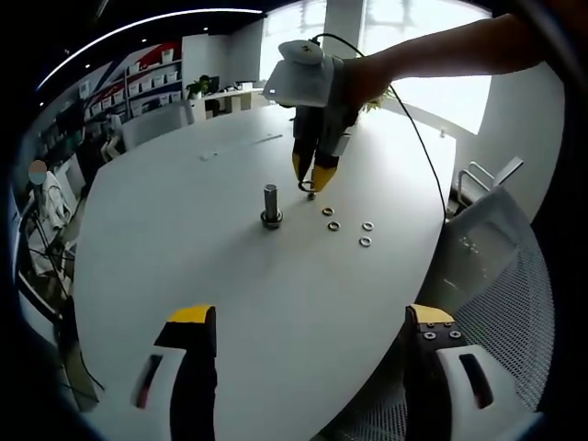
Q1. What is the Euclidean distance between pixel (336, 175) and pixel (353, 88)?
A) 42 cm
B) 26 cm
C) 67 cm
D) 16 cm
A1. B

Q2. If I'm looking through this camera, how far away is pixel (186, 152)?
A) 30 cm
B) 17 cm
C) 10 cm
D) 52 cm
A2. D

Q3. Say whether pixel (222, 373) is located less than 7 cm from the camera that shot this.
A) Yes
B) No
A3. B

Q4. Camera distance of pixel (353, 88)?
A) 6 cm
B) 4 cm
C) 18 cm
D) 11 cm
A4. C

Q5. Which is at less depth: pixel (336, 175) or pixel (252, 333)?
A) pixel (336, 175)
B) pixel (252, 333)
A5. B

Q6. Depth-wise, how much farther is pixel (257, 102) than pixel (445, 180)?
A) 457 cm
B) 216 cm
C) 2047 cm
D) 967 cm
A6. B

